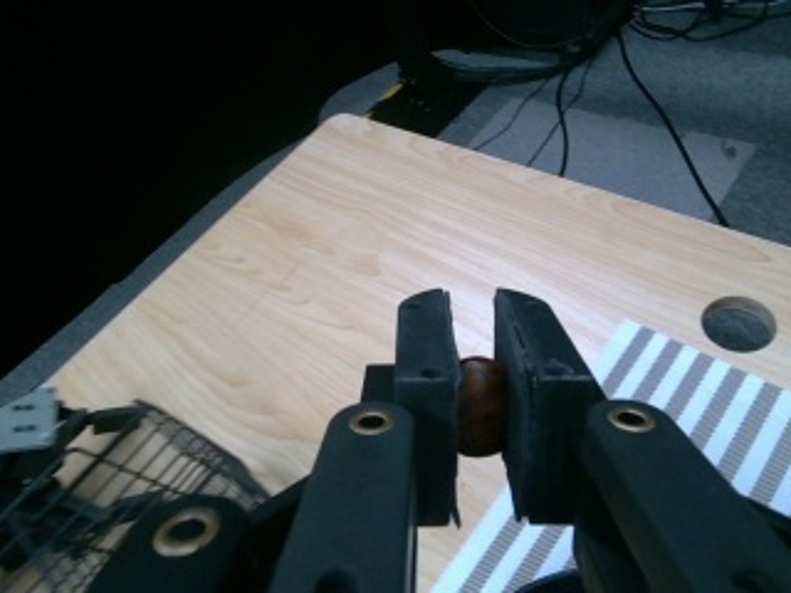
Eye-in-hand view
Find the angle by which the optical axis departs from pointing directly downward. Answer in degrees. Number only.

41

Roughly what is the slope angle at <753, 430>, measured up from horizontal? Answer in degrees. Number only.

0

